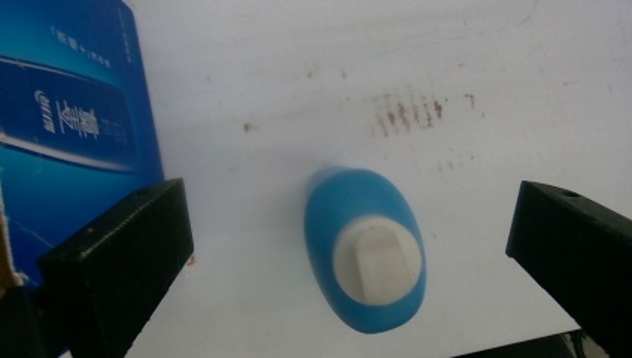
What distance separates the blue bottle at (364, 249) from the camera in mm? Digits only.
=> 111
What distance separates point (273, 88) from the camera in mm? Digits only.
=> 302
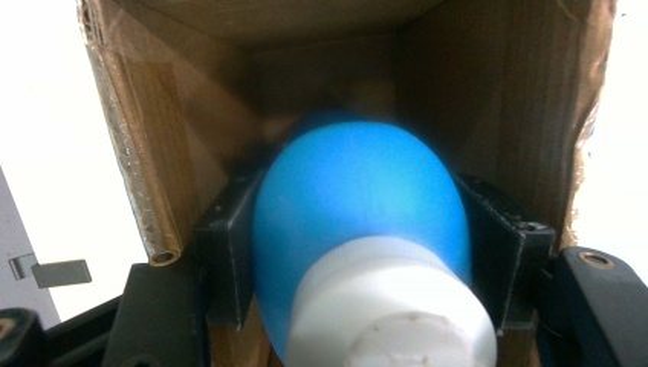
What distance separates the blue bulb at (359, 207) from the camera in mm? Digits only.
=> 71
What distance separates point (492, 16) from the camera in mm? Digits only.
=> 98
